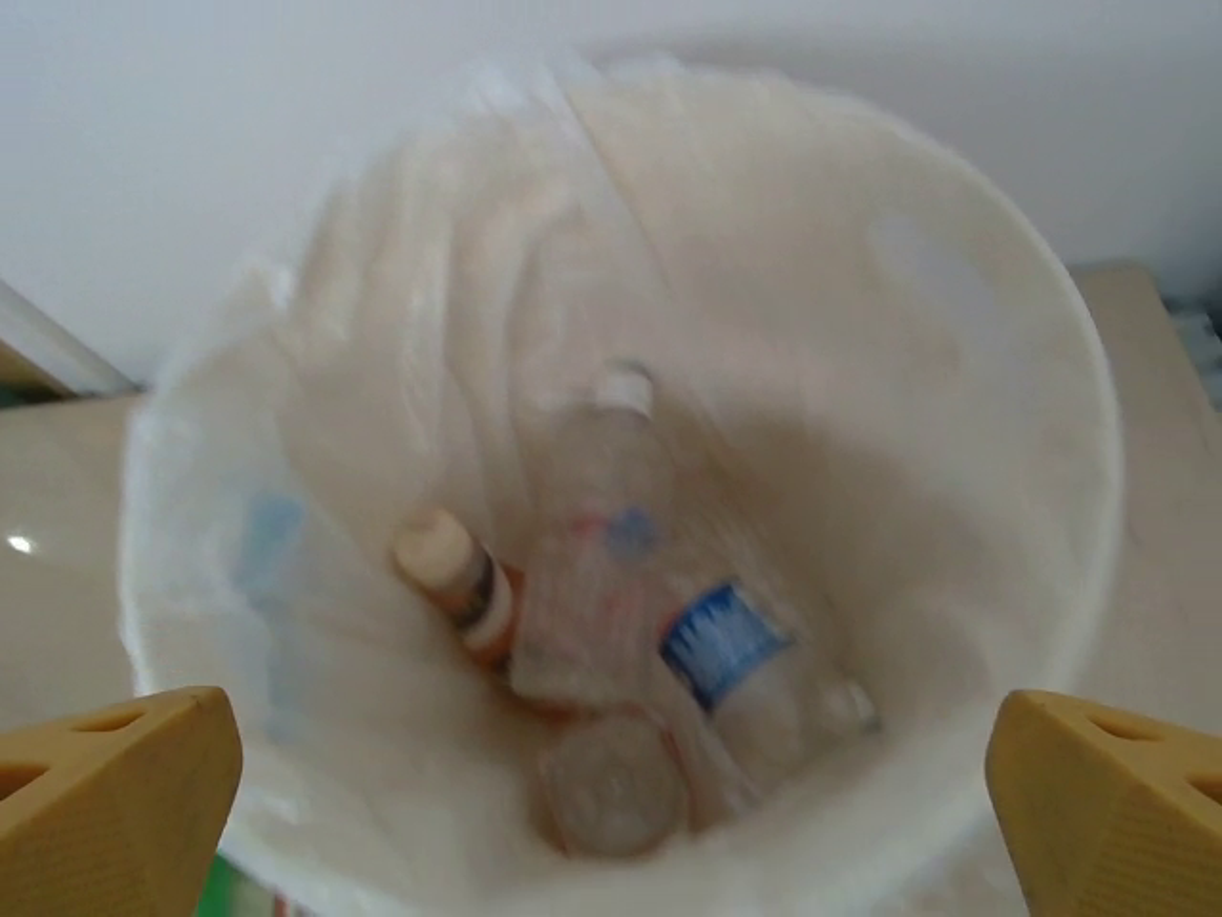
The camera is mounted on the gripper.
State whether the liner lies to the right or left of the blue label as seen in the image.
Answer:
Right
In terms of the image's left and right, which way does the pale cap seen at (455,568) go to reach the blue label?
Answer:
Right
Vertically in the image, from the liner to the pale cap seen at (455,568): up or down?
Answer:
Down
is a 4 inches opening between the fingers wide enough for the blue label? Return a boolean.
Answer:
True
Taking the blue label as the starting point, is the liner up or down in the frame?
Answer:
Up
